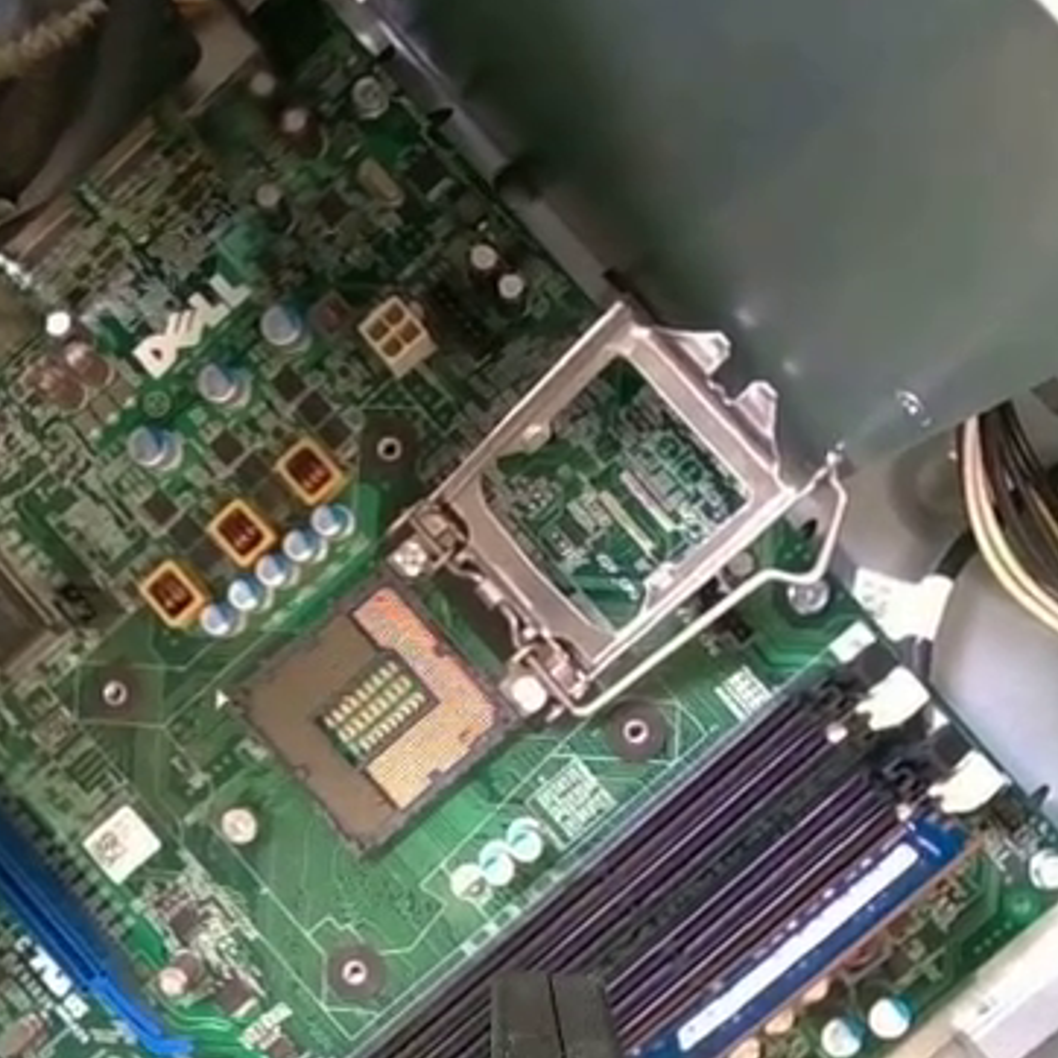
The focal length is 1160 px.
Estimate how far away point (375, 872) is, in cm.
23.5
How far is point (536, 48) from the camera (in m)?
0.182
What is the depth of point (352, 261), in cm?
23.2
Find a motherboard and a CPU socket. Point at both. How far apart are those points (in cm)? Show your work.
Motherboard: pixel (118, 673), depth ≈ 23.7 cm
CPU socket: pixel (378, 711), depth ≈ 23.3 cm
Offset in the image plane ≈ 5.4 cm
Depth offset = 23.7 - 23.3 = 0.4 cm
Distance = sqrt(offset in the image plane^2 + depth offset^2) = sqrt(5.4^2 + 0.4^2) = 5.4 cm
